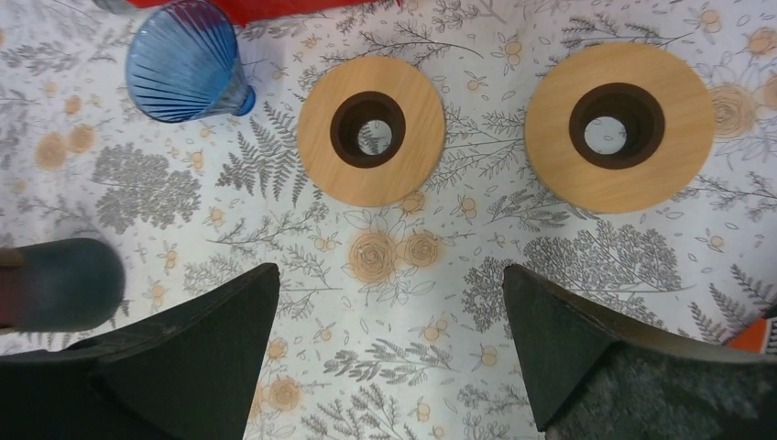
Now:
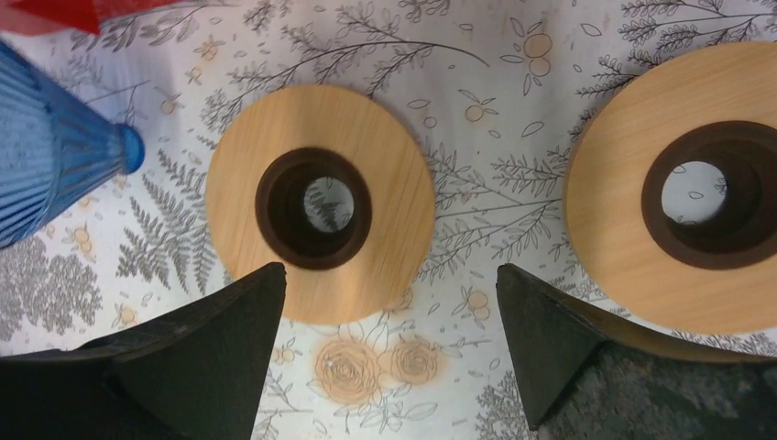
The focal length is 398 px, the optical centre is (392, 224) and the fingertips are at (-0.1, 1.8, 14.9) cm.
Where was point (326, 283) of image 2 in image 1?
[369, 177]
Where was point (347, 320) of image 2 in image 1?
[379, 205]
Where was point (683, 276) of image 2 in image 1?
[595, 173]
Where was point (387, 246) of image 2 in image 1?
[412, 152]
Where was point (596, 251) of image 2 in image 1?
[541, 158]
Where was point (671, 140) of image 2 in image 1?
[583, 94]
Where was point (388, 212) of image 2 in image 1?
[415, 131]
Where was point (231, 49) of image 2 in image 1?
[325, 42]
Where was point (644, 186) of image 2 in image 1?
[570, 119]
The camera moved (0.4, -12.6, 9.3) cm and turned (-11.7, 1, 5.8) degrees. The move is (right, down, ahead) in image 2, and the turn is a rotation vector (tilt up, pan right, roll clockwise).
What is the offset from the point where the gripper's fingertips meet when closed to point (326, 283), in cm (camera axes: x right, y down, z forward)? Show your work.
Match in image 1: (369, 177)
Lens distortion: small
With the camera's turn undone = (369, 177) rotated by (11.7, -1, -5.8) degrees = (352, 94)
Shift in y = 94 - 283 = -189 px
Pixels from centre = 94 - 224 = -130 px
Depth = (focal length * move down - pixels from centre * move ahead) / shift = (398 * (-12.6) - (-130) * 9.3) / (-189) = (-5014.8 - (-1209)) / (-189) = -3805.8 / (-189) = 20.1 cm
Right of the camera = (x - centre x) * depth / focal length = (326 - 392) * 20.1 / 398 = -3.3 cm
Down from the camera = (y - centre y) * depth / focal length = (283 - 224) * 20.1 / 398 = 3.0 cm
Offset = (right, down, depth) - fingertips = (-3.3, 3.0, 20.1) - (-0.1, 1.8, 14.9) = (-3.2, 1.2, 5.2) cm
If I closed now, would that point be between the fingertips? no
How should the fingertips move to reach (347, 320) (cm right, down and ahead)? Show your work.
Match in image 1: (379, 205)
Lens distortion: small
With the camera's turn undone = (379, 205) rotated by (11.7, -1, -5.8) degrees = (365, 124)
Shift in y = 124 - 320 = -196 px
Pixels from centre = 124 - 224 = -100 px
Depth = (focal length * move down - pixels from centre * move ahead) / shift = (398 * (-12.6) - (-100) * 9.3) / (-196) = (-5014.8 - (-930)) / (-196) = -4084.8 / (-196) = 20.8 cm
Right of the camera = (x - centre x) * depth / focal length = (347 - 392) * 20.8 / 398 = -2.4 cm
Down from the camera = (y - centre y) * depth / focal length = (320 - 224) * 20.8 / 398 = 5.0 cm
Offset = (right, down, depth) - fingertips = (-2.4, 5.0, 20.8) - (-0.1, 1.8, 14.9) = (-2.3, 3.2, 5.9) cm
If I closed now, would that point be between the fingertips? no
